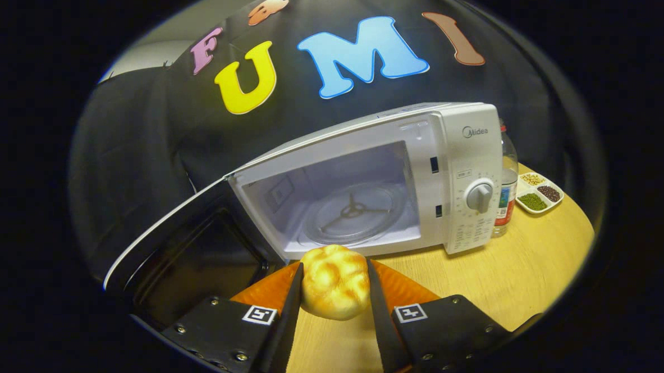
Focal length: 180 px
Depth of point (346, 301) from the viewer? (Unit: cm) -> 9.7
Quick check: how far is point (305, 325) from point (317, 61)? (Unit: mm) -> 726
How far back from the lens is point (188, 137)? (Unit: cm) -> 67.4
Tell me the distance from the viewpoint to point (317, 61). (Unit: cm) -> 43.9
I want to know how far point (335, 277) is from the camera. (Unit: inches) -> 4.5
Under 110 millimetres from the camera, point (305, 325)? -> no
